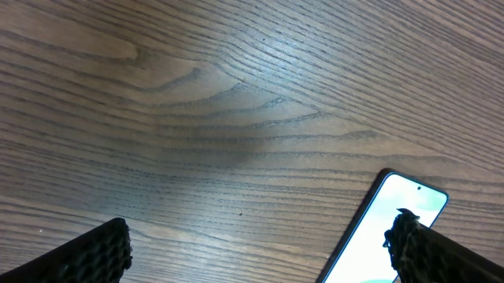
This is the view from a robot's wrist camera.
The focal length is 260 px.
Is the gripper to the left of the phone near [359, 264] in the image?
Yes.
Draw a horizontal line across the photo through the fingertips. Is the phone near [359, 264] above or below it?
Below.
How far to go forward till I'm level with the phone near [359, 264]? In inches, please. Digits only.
3.7
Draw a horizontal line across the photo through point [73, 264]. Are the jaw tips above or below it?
Above.
